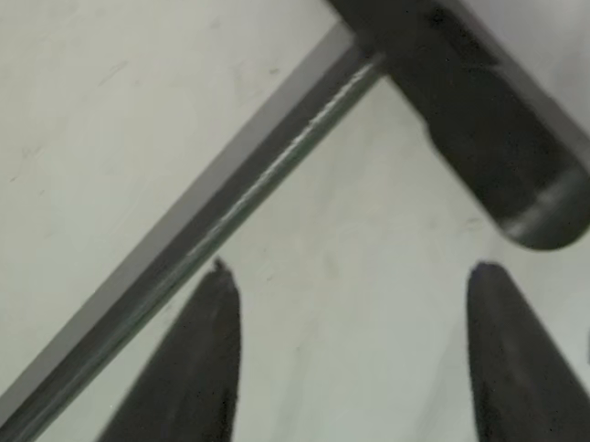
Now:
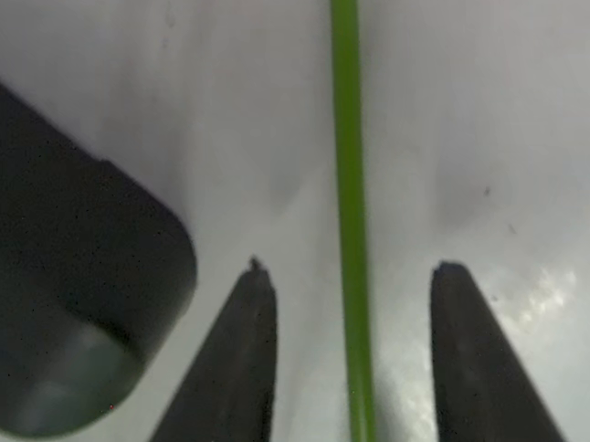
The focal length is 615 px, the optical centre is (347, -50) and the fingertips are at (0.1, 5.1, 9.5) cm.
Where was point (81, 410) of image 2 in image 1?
[551, 237]
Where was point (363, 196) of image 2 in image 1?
out of view
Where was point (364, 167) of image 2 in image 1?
out of view
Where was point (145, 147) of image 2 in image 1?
[582, 94]
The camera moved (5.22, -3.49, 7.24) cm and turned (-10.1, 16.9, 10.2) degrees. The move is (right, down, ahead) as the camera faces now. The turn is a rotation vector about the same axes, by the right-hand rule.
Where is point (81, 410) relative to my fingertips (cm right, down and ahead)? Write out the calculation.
Match in image 1: (551, 237)
Lens distortion: small
Corrected for the turn = (551, 237) rotated by (10.1, -16.9, -10.2) degrees = (390, 81)
Parallax in y = 81 - 410 = -329 px
Pixels from centre = 81 - (-50) = 131 px
Depth = (focal length · move down - pixels from centre · move ahead) / parallax = (615 · (-3.49) - 131 · 7.24) / (-329) = (-2146.35 - 948.44) / (-329) = -3094.79 / (-329) = 9.4 cm
Right of the camera ≈ -4.1 cm
Down from the camera ≈ 6.6 cm
Offset = (right, down, depth) - fingertips = (-4.1, 6.6, 9.4) - (0.1, 5.1, 9.5) = (-4.2, 1.5, -0.1) cm
Between the fingers? maybe
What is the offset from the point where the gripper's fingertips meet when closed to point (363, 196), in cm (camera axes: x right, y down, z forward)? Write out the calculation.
Match in image 1: out of view, so can't triangulate
Estimated depth ≈ 10.7 cm
Right of the camera ≈ 0.3 cm
Down from the camera ≈ 4.0 cm
Offset = (right, down, depth) - fingertips = (0.3, 4.0, 10.7) - (0.1, 5.1, 9.5) = (0.2, -1.1, 1.2) cm
Between the fingers? no
